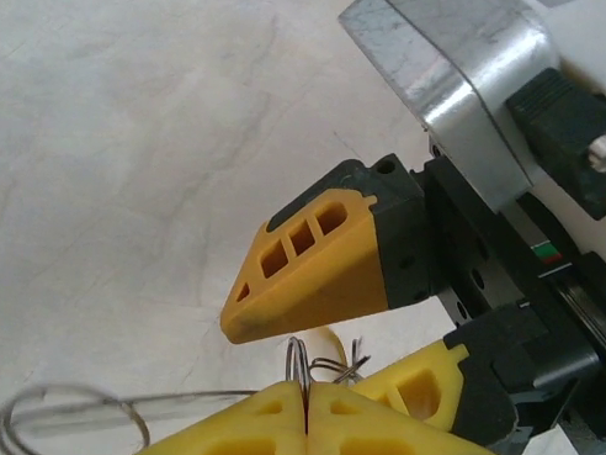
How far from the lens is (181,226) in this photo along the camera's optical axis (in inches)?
14.25

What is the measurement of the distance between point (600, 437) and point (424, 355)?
0.151 ft

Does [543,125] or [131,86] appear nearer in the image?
[543,125]

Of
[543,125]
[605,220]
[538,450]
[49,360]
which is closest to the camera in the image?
[543,125]

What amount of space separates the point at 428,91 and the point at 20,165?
352 millimetres

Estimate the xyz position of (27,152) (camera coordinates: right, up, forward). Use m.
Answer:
(-0.203, 0.055, 0.354)

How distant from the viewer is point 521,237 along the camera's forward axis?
124 mm

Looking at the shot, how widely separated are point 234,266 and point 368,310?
198mm

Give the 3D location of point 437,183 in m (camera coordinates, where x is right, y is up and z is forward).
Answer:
(0.039, 0.013, 0.140)

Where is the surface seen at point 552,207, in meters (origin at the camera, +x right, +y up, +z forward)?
(0.063, 0.005, 0.122)

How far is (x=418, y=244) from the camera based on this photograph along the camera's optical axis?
15.9cm

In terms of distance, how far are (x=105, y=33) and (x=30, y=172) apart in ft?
0.476

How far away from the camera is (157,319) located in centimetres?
33.0

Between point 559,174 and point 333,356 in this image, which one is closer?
point 559,174

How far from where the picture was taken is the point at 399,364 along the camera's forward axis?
11.8cm

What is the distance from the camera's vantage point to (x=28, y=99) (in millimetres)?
370

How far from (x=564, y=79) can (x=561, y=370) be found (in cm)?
6.3

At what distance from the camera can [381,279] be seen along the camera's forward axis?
0.165 metres

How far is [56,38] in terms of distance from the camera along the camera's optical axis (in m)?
0.399

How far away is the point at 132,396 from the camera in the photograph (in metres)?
0.308

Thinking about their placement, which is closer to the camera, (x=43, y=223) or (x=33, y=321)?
(x=33, y=321)

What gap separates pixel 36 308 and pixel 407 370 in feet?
0.921

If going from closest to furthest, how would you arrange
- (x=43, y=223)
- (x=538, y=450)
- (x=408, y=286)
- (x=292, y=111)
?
(x=408, y=286) → (x=43, y=223) → (x=538, y=450) → (x=292, y=111)
